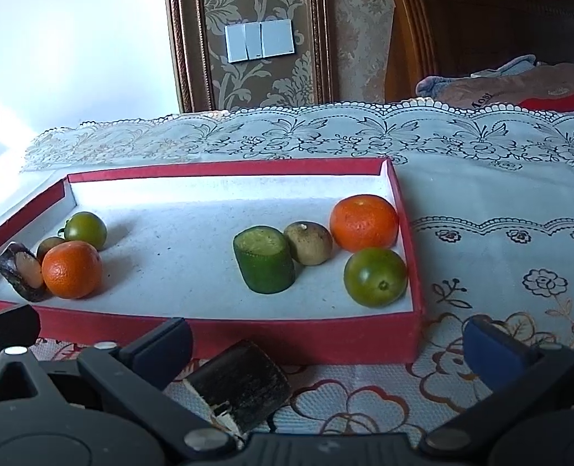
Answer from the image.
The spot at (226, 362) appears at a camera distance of 16.0 cm.
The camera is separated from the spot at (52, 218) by 35.0 cm.
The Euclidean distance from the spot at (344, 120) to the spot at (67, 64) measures 65.5 cm.
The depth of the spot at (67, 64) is 76.9 cm.
